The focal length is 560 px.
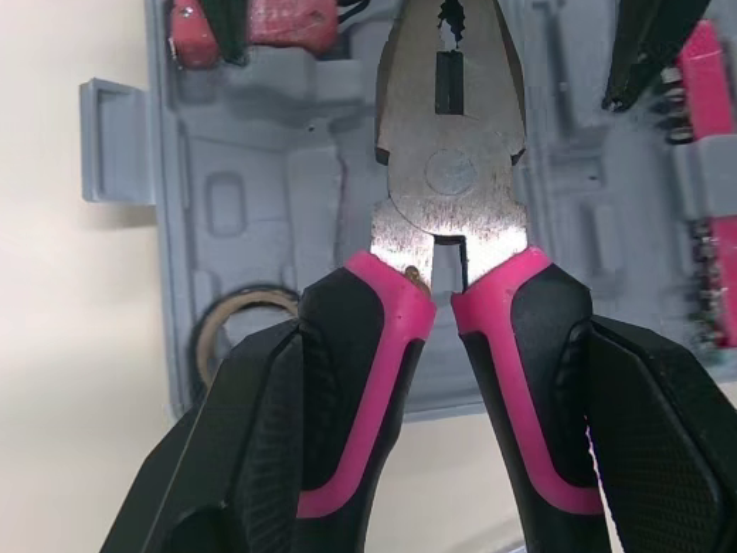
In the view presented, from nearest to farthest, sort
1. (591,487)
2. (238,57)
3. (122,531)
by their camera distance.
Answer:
(122,531) → (591,487) → (238,57)

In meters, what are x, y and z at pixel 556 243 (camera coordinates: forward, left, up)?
(0.190, -0.065, 0.011)

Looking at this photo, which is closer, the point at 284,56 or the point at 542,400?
the point at 542,400

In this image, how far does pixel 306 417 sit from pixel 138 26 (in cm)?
18.5

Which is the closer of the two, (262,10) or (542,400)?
(542,400)

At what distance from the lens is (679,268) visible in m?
0.198

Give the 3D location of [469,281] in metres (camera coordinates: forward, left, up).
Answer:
(0.089, -0.016, -0.001)

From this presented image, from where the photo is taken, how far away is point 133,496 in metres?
0.062

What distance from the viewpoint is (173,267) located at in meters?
0.183

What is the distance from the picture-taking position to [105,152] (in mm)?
178

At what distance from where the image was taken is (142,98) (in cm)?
18.5

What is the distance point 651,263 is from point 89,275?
0.199m

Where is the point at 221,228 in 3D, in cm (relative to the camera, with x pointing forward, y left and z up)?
(19.1, 4.9, 1.6)

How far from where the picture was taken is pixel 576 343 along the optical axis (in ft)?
0.270

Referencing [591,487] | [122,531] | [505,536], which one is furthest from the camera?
[505,536]

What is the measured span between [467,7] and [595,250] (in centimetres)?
11.5

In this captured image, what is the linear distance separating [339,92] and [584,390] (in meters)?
0.151

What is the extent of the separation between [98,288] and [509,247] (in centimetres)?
15.7

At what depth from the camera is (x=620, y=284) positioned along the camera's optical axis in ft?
0.643

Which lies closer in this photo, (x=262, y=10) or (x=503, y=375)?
(x=503, y=375)

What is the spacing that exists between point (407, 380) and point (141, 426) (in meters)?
0.136

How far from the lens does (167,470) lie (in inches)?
2.48

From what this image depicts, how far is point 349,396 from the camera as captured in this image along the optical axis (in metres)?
0.083
